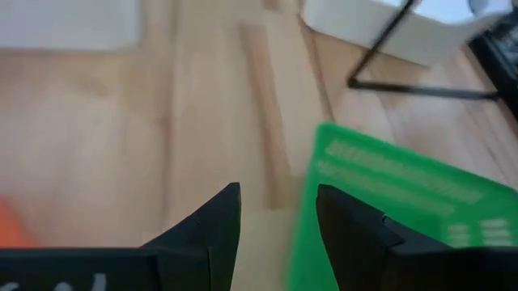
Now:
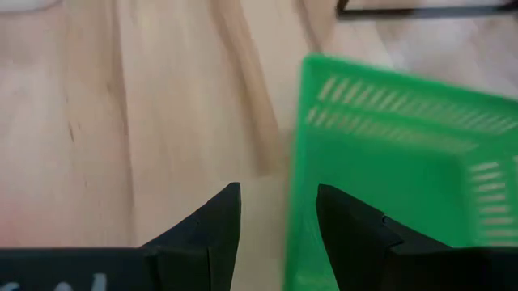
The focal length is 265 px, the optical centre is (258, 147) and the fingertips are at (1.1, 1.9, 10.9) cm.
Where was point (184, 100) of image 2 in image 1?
[217, 139]
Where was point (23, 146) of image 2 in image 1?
[85, 164]
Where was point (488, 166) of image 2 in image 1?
[461, 228]
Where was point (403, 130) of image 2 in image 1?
[395, 189]
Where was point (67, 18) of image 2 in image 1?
[137, 60]
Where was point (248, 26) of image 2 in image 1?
[275, 85]
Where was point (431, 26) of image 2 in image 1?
[426, 103]
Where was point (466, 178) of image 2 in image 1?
[445, 235]
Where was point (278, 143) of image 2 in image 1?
[289, 185]
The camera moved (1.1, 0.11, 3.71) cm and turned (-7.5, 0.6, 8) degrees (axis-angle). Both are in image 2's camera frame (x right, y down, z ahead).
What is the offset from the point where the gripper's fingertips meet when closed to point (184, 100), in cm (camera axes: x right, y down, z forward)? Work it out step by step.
Match in image 1: (217, 139)
Lens distortion: small
Without the rotation = (217, 139) rotated by (7.5, -0.6, -8) degrees = (211, 110)
Disparity in x = 211 - 184 = 27 px
Pixels from centre = 211 - 258 = -47 px
Depth = (focal length · move right - pixels from centre · move ahead) / disparity = (265 · 1.1 - (-47) · 3.71) / 27 = (291.5 - (-174.37)) / 27 = 465.87 / 27 = 17.3 cm
Right of the camera = (x - centre x) · depth / focal length = (184 - 258) · 17.3 / 265 = -4.8 cm
Down from the camera = (y - centre y) · depth / focal length = (100 - 147) · 17.3 / 265 = -3.1 cm
From the fingertips = (right, down, depth) - fingertips = (-4.8, -3.1, 17.3) - (1.1, 1.9, 10.9) = (-5.9, -5.0, 6.4) cm
Is that point where the fingertips would close? no
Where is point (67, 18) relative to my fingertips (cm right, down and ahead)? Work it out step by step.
Match in image 1: (137, 60)
Lens distortion: small
Without the rotation = (137, 60) rotated by (7.5, -0.6, -8) degrees = (113, 39)
Disparity in x = 113 - 67 = 46 px
Pixels from centre = 113 - 258 = -145 px
Depth = (focal length · move right - pixels from centre · move ahead) / disparity = (265 · 1.1 - (-145) · 3.71) / 46 = (291.5 - (-537.95)) / 46 = 829.45 / 46 = 18.0 cm
Right of the camera ≈ -13.1 cm
Down from the camera ≈ -8.9 cm
From the fingertips = (right, down, depth) - fingertips = (-13.1, -8.9, 18.0) - (1.1, 1.9, 10.9) = (-14.2, -10.8, 7.1) cm
Is that point where the fingertips would close? no
